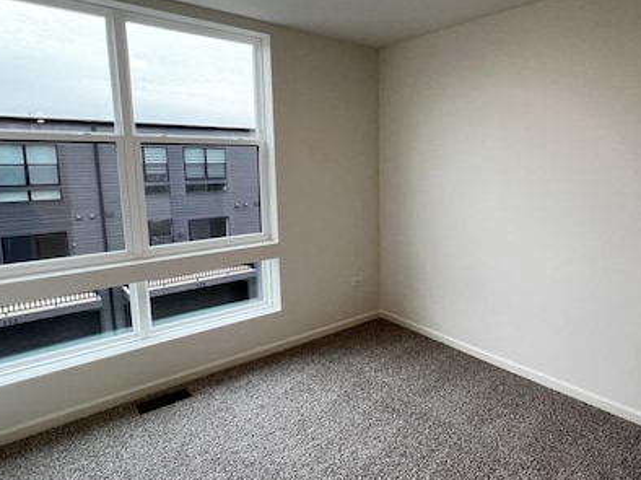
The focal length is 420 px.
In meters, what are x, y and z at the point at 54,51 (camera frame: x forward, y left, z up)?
(2.72, 1.51, 1.12)

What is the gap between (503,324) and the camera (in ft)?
9.97

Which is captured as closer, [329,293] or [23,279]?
[23,279]

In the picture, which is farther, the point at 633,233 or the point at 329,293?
the point at 329,293

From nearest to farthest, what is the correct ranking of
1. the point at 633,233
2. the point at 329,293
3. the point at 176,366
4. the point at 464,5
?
the point at 633,233 < the point at 464,5 < the point at 176,366 < the point at 329,293

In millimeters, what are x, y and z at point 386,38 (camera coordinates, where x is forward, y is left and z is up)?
(3443, -579, 1714)

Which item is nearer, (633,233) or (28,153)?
(633,233)

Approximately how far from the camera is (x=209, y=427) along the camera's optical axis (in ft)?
8.91

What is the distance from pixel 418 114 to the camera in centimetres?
347

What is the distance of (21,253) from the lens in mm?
2757

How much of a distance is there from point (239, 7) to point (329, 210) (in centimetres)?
170

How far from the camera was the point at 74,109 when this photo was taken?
279 centimetres

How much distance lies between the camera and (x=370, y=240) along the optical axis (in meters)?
4.08

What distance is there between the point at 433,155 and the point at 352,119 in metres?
0.83

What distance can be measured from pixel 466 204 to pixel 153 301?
2417 millimetres

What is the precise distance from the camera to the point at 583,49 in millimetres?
2266

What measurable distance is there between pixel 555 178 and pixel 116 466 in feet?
9.83

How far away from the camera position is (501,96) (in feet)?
9.12

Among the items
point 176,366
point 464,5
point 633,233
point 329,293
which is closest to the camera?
point 633,233

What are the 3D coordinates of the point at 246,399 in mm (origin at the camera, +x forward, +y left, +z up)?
(2978, 449, -1045)

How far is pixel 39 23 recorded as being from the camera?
2.67 metres

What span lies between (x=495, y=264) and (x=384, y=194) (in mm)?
1331

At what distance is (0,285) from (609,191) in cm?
346
